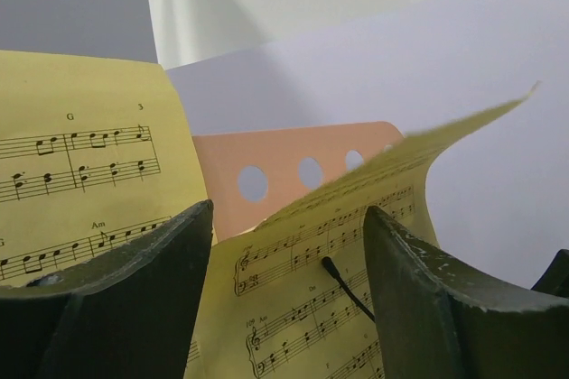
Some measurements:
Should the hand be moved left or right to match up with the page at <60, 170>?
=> left
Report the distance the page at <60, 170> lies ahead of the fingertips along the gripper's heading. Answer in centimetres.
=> 1.8 centimetres
